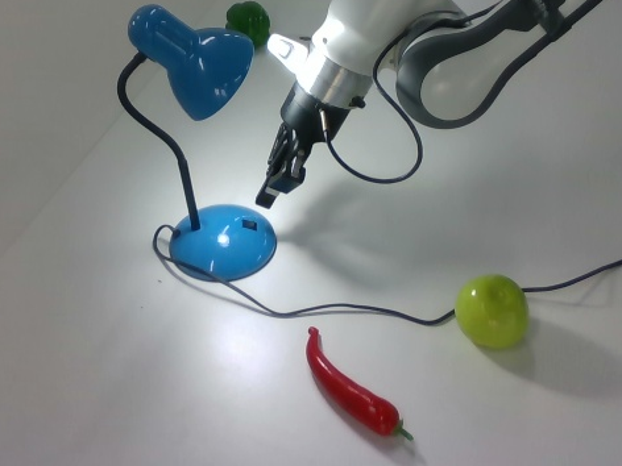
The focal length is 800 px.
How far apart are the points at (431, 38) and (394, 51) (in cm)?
8.5
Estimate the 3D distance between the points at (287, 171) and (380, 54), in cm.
17.1
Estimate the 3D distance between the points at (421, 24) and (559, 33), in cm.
14.3
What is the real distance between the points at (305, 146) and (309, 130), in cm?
2.1
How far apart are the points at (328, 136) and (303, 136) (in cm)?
3.0
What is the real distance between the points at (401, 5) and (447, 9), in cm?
6.2
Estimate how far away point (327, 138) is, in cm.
93.9
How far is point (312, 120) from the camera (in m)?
0.920
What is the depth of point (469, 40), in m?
0.785
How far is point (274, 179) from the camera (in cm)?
95.6
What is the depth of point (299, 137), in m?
0.931
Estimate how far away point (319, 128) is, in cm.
92.5
